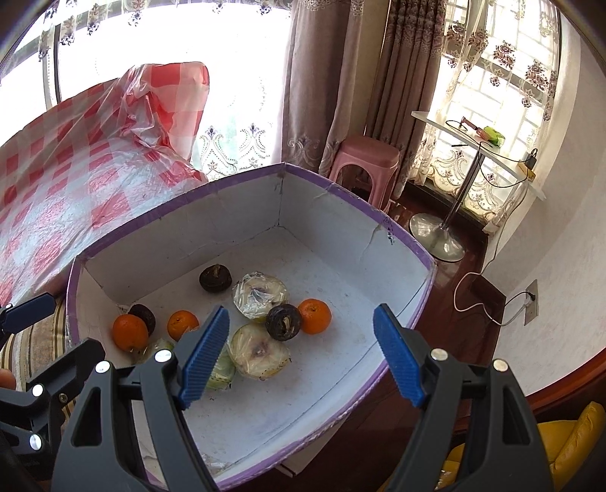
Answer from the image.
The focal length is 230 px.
Estimate the true distance between the spot at pixel (402,412) and the spot at pixel (254,313). (in cm) Just the number. 81.4
At what distance from the camera does the pink plastic stool at (365,161) appear, in cm? Just the number. 97.4
Next, the distance between the pink plastic stool at (365,161) and the spot at pixel (420,148). (in cm) Just the number. 62.1
How far do you reckon the spot at pixel (147,195) is from the shallow cardboard box at (242,223), in cm? Just the number. 14.1
Need depth of the shallow cardboard box at (242,223) from the camera. (in cm) Just the number. 32.8
